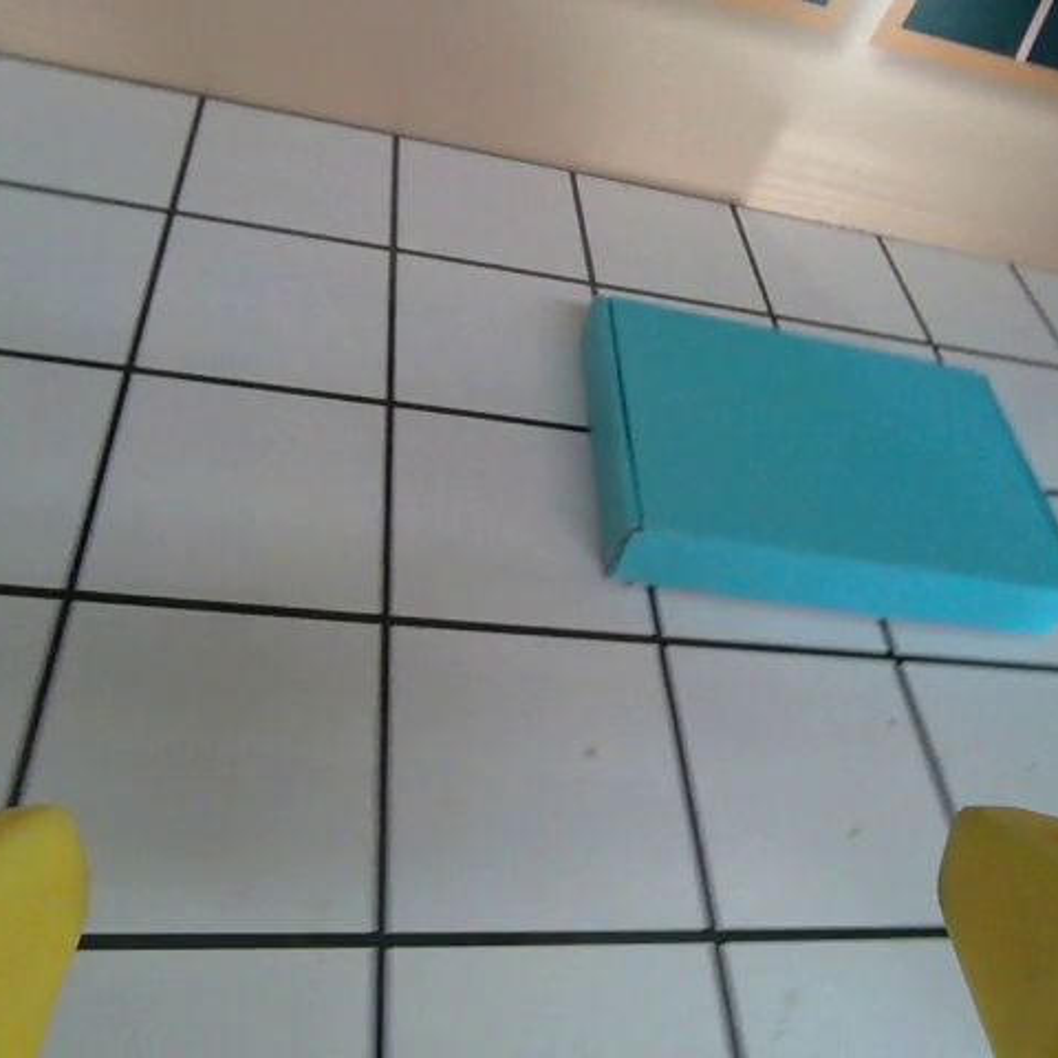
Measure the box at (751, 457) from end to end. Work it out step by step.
Physical size ≈ 19.9 cm
Endpoints: (590, 435), (1042, 498)
Size in the image = sqrt((1042 - 590)^2 + (498 - 435)^2) = 456 px
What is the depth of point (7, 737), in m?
0.242
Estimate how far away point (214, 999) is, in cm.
21.8
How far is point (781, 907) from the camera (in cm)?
26.9
